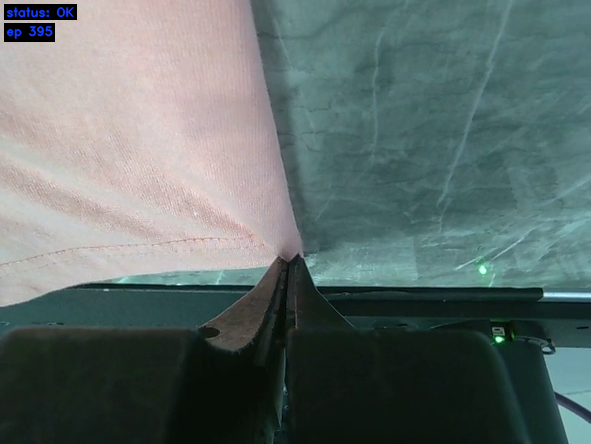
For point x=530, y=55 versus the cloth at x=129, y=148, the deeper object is the cloth at x=129, y=148.
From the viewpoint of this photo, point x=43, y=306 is 22.8 centimeters away.
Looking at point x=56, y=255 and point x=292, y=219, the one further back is point x=56, y=255.
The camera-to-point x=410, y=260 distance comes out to 15.7 centimeters.
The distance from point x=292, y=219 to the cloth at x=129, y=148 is 5.6 centimeters.
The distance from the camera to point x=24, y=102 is 8.5 centimeters.
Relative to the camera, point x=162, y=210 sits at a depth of 12.3 centimeters.
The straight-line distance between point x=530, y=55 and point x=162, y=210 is 11.0 centimeters.
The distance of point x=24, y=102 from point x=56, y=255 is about 9.4 centimeters.
